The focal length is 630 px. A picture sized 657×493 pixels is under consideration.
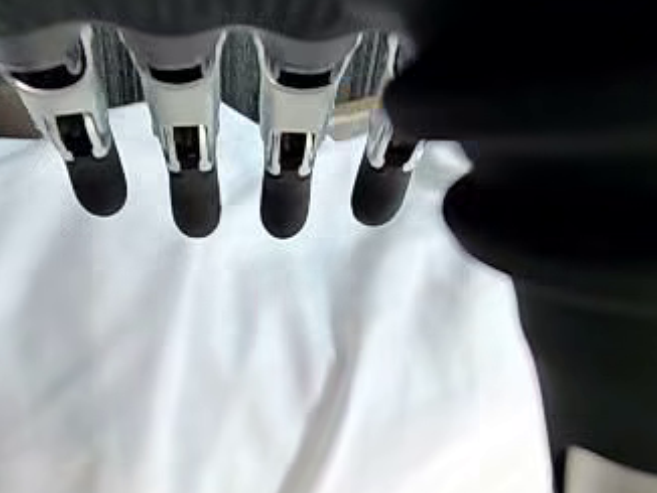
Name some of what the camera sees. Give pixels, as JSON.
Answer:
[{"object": "duvet", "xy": [79, 483]}]

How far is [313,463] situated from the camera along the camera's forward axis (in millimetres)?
237

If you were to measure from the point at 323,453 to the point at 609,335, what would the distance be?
0.19 meters

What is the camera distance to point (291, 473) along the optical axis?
23.1cm

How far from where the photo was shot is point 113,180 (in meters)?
0.16

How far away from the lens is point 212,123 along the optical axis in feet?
0.50

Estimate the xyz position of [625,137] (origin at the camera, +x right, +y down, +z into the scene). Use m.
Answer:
(0.023, -0.008, 0.056)

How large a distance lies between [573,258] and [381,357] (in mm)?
218

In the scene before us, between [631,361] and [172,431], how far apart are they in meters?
0.18

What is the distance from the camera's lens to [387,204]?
0.588ft

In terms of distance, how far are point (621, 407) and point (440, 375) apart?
8.68 inches

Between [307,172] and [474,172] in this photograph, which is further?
[307,172]

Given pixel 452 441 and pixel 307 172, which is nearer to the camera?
pixel 307 172

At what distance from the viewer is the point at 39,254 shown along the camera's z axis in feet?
0.78

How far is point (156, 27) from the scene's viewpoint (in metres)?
0.08

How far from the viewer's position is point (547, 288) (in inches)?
2.63

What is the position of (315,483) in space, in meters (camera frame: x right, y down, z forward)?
(-0.005, 0.091, 0.234)

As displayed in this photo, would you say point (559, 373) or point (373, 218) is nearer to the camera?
point (559, 373)
